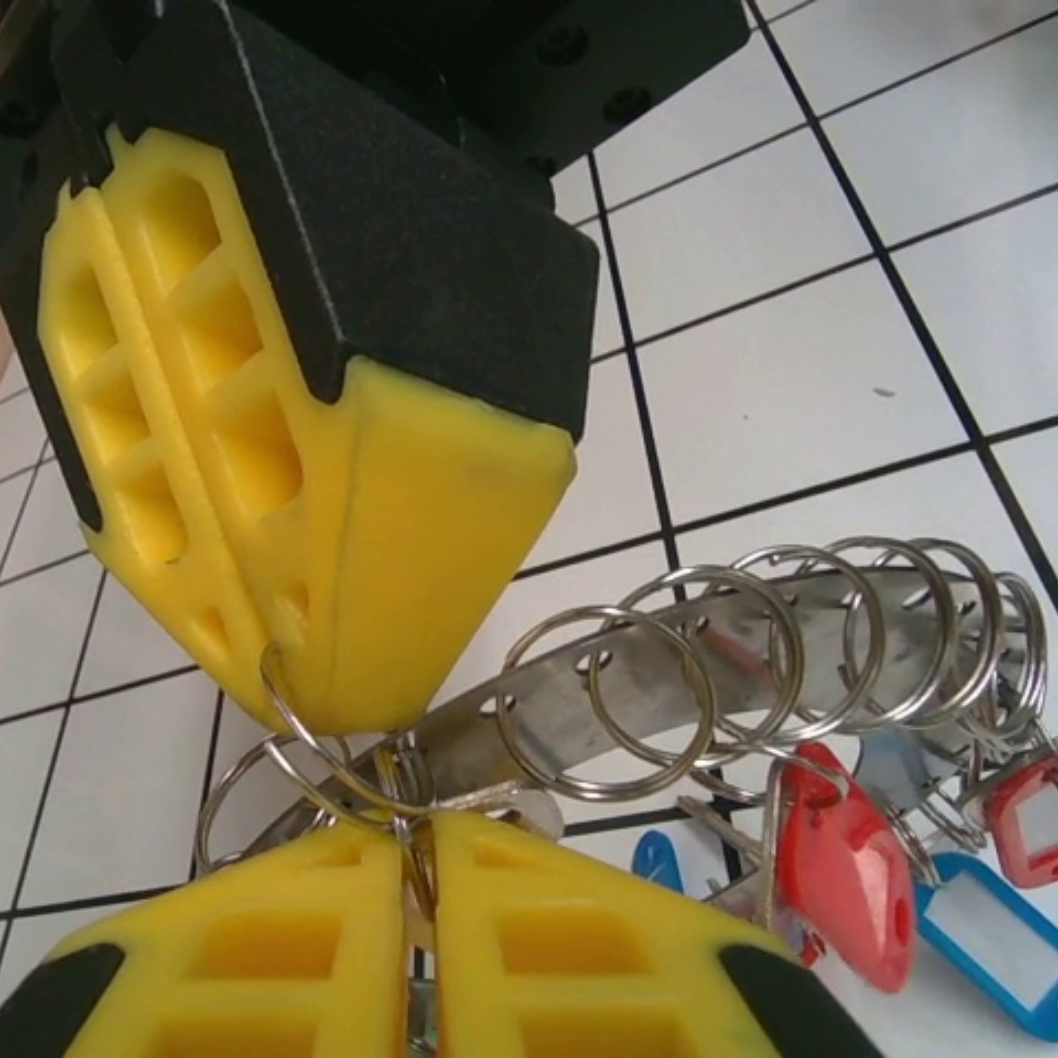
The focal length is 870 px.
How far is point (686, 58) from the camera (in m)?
0.110
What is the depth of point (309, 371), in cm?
7.7
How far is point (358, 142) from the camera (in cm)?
8.3
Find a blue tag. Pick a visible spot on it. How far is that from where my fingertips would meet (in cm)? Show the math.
Where the fingertips would meet: at (423, 851), depth ~ 9.4 cm
Blue tag: at (979, 924), depth ~ 20.7 cm
Forward = object depth - fingertip depth = 20.7 - 9.4 = 11.3 cm
Right of the fingertips ~ 13.5 cm
Down from the fingertips ~ 6.0 cm
Straight-line distance = sqrt(forward**2 + right**2 + down**2) = sqrt(11.3**2 + 13.5**2 + 6.0**2) = 18.6 cm
